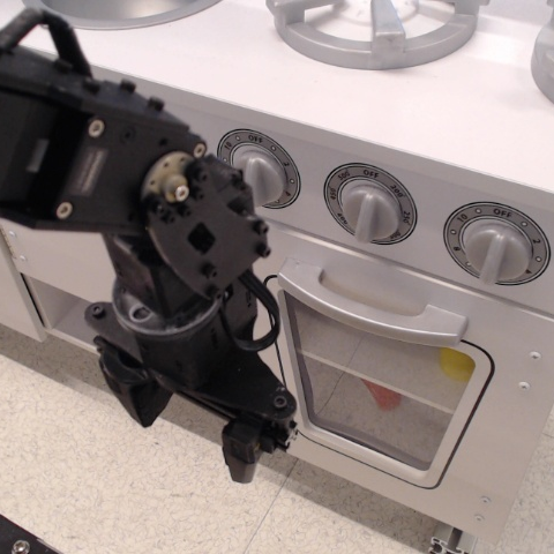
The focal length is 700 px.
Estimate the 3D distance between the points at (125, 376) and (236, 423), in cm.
5.6
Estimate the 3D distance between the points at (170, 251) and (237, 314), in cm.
8.1
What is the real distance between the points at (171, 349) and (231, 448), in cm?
5.7
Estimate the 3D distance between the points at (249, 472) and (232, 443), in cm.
2.6
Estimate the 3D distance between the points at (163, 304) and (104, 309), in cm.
8.1
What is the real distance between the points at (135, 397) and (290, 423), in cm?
7.7
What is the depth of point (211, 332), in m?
0.268
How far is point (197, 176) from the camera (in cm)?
19.8
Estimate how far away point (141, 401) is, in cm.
32.5
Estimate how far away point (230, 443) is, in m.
0.287
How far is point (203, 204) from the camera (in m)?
0.207
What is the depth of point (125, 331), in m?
0.297
